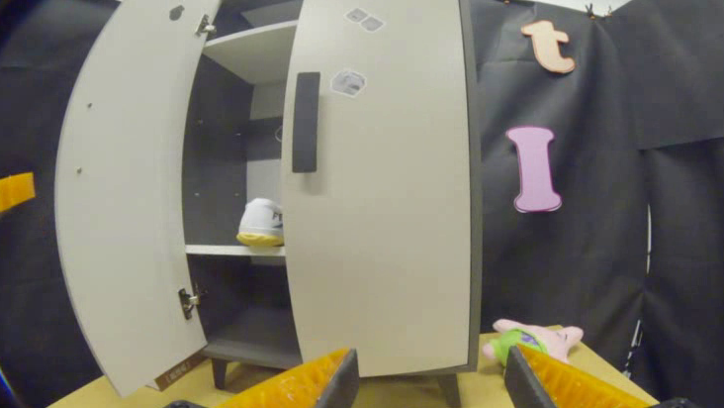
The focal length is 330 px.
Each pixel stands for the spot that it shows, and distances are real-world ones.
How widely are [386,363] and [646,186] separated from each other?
1.057 meters

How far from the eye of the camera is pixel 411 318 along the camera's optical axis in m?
0.428

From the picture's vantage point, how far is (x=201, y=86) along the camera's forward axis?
0.560m

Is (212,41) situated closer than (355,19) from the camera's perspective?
No

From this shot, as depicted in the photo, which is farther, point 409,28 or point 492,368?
point 492,368

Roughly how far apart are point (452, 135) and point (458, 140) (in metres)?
0.012

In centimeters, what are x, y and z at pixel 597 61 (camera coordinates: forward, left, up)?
(84.6, -85.5, 66.2)

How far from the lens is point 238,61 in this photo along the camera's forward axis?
631 mm

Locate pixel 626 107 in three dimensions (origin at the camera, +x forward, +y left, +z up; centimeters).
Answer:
(79.4, -92.0, 43.5)

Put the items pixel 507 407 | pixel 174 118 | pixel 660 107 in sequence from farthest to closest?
1. pixel 660 107
2. pixel 174 118
3. pixel 507 407

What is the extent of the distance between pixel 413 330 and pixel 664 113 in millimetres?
1058

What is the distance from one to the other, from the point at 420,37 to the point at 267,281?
0.669m

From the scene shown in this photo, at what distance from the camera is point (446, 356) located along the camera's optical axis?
0.421 m

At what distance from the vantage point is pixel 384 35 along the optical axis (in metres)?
0.427

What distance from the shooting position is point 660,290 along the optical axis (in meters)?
0.663

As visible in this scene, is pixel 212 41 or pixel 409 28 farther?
pixel 212 41

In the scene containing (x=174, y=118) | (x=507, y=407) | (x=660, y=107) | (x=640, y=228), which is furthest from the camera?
(x=640, y=228)

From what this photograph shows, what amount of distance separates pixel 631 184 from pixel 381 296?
97.3 centimetres

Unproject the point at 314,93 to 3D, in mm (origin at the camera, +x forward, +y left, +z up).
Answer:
(408, 71, 170)

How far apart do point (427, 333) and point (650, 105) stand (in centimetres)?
108.8

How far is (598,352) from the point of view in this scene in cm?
78.3

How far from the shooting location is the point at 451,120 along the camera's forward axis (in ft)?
1.391

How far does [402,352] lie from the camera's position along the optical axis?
0.423 m
